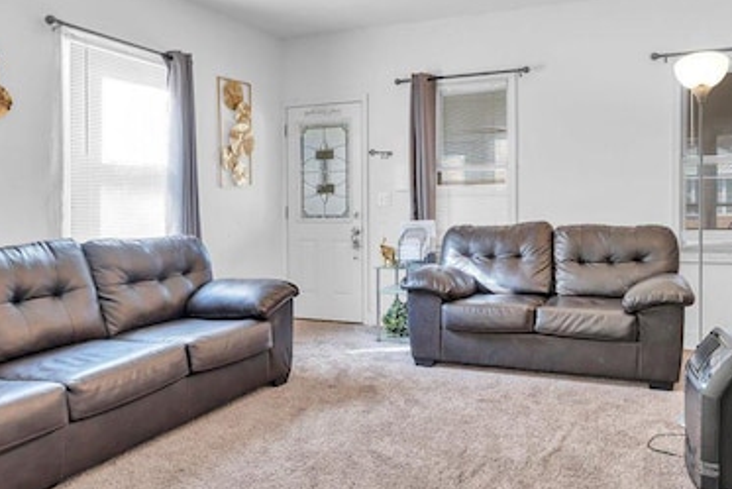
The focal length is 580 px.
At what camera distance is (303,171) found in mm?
5626

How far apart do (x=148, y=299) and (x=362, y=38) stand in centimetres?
308

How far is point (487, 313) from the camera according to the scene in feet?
11.9

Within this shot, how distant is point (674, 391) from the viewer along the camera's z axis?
320cm

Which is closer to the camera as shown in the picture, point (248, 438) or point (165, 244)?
point (248, 438)

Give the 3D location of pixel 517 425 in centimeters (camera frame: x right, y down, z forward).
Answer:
(74, 86, 282)

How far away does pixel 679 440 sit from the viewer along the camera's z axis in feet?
8.29

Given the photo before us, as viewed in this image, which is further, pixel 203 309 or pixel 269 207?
pixel 269 207

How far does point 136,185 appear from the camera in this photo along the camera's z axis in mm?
4220

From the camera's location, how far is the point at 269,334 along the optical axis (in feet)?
11.2

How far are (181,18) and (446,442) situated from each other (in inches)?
143

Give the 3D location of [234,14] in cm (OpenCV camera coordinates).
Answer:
(-108, -193, 491)

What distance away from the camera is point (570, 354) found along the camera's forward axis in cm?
345

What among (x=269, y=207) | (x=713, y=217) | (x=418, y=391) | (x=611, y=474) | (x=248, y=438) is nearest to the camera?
(x=611, y=474)

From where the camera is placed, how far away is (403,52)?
16.7ft

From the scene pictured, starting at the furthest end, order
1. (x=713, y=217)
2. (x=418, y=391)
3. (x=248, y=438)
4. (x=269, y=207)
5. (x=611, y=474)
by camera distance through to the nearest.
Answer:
(x=269, y=207) → (x=713, y=217) → (x=418, y=391) → (x=248, y=438) → (x=611, y=474)

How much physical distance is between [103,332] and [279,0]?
2771 millimetres

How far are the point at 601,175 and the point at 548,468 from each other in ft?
8.85

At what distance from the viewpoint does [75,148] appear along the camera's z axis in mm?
3807

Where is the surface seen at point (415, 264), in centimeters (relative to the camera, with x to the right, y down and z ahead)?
(41, 15, 467)

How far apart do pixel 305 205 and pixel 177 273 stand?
82.2 inches

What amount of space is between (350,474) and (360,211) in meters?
3.20

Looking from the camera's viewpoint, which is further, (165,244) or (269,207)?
(269,207)
